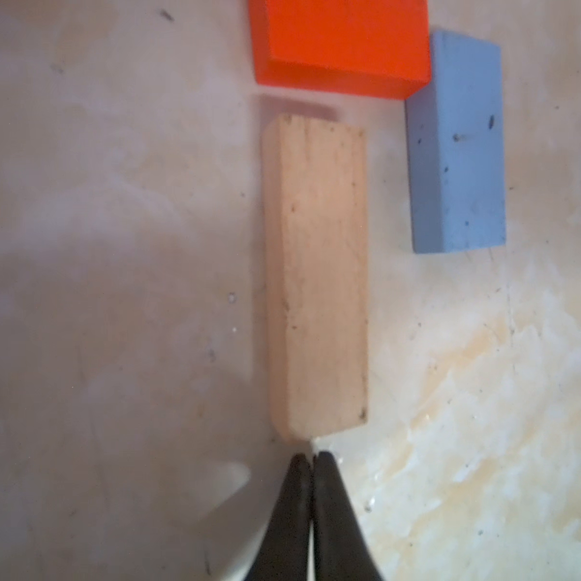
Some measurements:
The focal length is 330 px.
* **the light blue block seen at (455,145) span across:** 3.1 centimeters
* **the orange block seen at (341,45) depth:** 8.2 centimeters
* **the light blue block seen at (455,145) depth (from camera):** 9.8 centimeters
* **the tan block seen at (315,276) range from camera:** 8.2 centimeters
